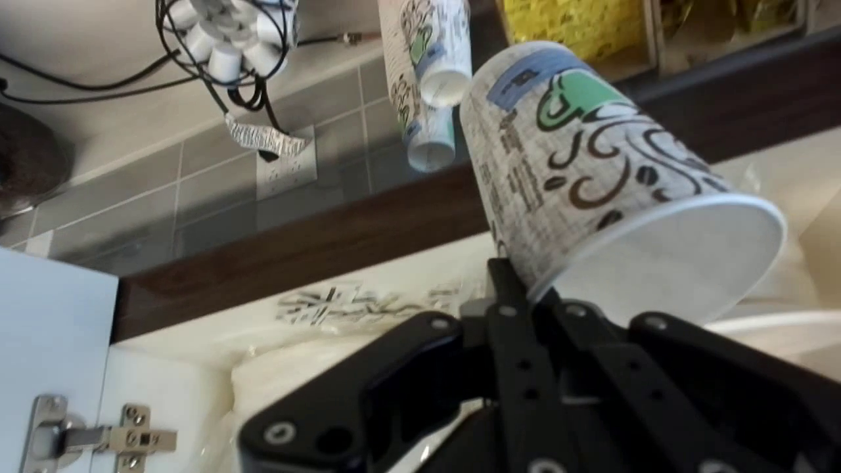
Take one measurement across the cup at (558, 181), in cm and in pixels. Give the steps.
True span ≈ 12.9 cm
Opposite edges: (461, 108), (726, 309)
Apparent span = sqrt((726 - 461)^2 + (309 - 108)^2) = 333 px
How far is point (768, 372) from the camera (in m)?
0.101
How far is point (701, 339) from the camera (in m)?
0.112
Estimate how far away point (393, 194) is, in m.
0.346
